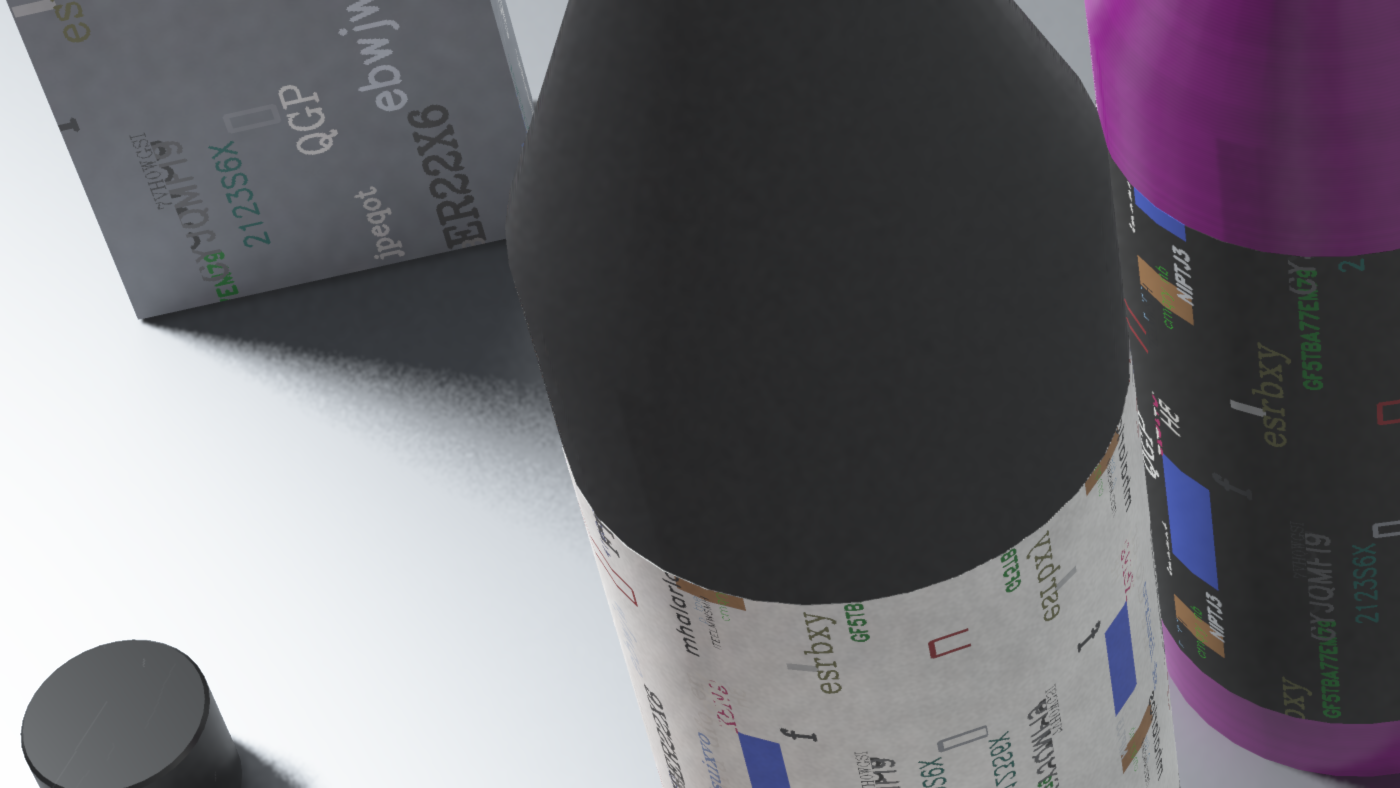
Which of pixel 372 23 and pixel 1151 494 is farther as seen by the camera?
pixel 372 23

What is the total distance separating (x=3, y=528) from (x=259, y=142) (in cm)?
8.8

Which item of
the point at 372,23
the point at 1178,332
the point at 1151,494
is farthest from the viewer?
the point at 372,23

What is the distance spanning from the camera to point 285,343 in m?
0.71

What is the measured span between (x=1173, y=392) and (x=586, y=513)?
116 mm

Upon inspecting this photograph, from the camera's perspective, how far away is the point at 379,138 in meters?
0.70

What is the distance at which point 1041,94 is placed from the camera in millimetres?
440

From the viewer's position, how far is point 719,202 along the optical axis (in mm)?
423

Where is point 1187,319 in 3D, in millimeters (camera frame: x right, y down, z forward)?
(72, -11, 540)

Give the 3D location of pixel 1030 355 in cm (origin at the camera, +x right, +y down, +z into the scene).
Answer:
(4.0, -0.5, 44.1)

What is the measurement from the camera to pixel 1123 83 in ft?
1.69

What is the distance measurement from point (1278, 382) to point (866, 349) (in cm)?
12.7

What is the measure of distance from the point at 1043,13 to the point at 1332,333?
22.6 centimetres

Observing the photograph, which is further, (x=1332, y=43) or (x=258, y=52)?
(x=258, y=52)

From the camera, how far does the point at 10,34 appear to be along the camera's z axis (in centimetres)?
78.9

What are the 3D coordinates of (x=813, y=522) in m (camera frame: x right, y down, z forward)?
(0.014, 0.016, 0.448)

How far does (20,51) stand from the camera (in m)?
0.79

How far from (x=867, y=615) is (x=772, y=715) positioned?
0.03m

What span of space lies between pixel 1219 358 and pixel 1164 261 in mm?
18

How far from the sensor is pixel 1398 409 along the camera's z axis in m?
0.54

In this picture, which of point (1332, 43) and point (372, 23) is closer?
point (1332, 43)

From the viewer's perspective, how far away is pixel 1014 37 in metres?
0.44

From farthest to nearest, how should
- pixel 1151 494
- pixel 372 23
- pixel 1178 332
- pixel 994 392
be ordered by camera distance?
pixel 372 23 > pixel 1151 494 > pixel 1178 332 > pixel 994 392
